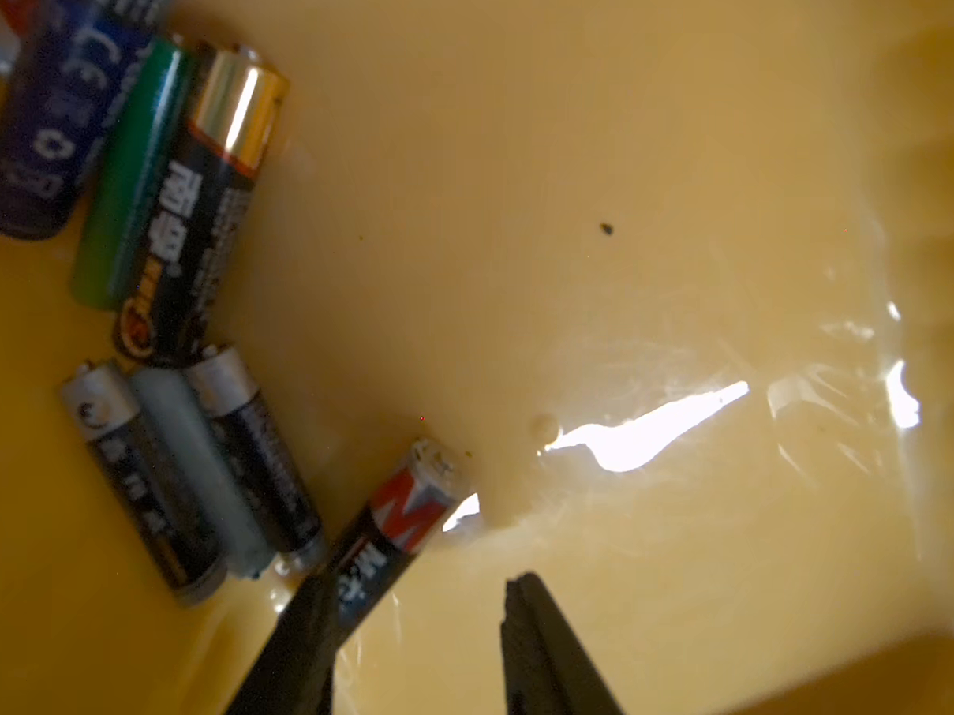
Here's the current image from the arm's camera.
* **distance from camera to the black-and-orange battery near (218, 148):** 8.0 cm
* **the black-and-orange battery near (218, 148) estimated length:** 5.0 cm
